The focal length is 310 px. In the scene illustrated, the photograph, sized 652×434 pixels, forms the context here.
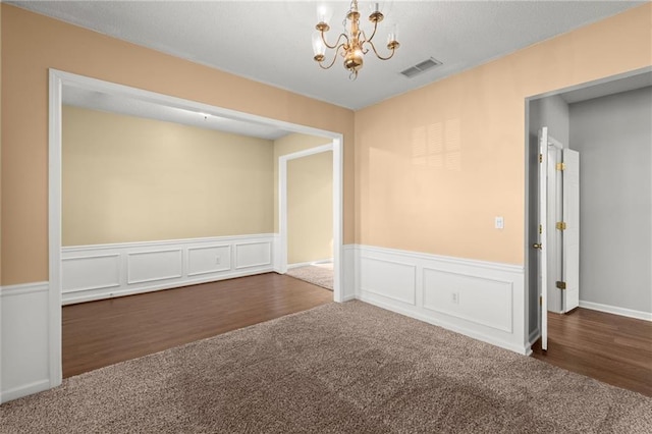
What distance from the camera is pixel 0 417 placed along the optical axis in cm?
203

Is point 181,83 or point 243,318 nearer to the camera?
point 181,83

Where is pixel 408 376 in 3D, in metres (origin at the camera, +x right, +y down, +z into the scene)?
(0.66, 1.27, 2.49)

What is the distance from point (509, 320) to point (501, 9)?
266 centimetres

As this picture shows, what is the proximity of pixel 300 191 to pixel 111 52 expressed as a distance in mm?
4743

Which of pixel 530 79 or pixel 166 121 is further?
pixel 166 121

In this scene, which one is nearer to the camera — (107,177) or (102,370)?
(102,370)

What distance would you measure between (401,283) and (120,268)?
14.0 ft

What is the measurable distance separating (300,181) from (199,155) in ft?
7.54

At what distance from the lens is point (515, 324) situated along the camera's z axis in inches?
116

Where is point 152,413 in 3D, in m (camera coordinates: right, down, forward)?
(-1.15, 1.30, 2.06)

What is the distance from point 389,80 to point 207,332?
350 centimetres

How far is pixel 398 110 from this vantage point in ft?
13.2

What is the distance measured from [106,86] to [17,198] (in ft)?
3.62

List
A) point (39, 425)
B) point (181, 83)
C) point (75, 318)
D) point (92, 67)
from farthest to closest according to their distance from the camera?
point (75, 318), point (181, 83), point (92, 67), point (39, 425)

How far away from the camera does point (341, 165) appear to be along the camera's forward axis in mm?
4484

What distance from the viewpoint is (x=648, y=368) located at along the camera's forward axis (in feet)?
8.57

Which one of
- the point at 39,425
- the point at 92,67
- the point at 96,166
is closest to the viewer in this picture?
the point at 39,425

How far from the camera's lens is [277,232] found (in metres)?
6.66

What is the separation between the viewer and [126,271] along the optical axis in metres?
4.93

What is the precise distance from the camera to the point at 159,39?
2.72 metres

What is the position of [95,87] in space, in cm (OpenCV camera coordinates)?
(-191, -108, 258)

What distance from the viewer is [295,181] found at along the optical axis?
709 centimetres
